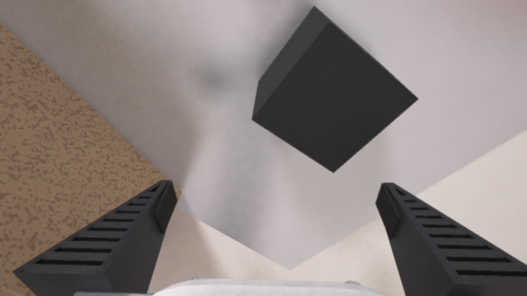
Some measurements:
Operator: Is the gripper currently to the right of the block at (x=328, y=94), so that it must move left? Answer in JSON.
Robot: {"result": false}
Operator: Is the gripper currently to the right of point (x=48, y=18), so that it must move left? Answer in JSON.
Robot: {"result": true}
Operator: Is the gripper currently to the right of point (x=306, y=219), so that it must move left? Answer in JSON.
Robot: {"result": false}
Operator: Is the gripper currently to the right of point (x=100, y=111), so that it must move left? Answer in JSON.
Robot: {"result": true}
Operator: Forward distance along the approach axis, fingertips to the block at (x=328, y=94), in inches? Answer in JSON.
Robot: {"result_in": 0.5}
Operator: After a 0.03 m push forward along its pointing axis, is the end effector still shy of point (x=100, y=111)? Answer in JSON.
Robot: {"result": true}
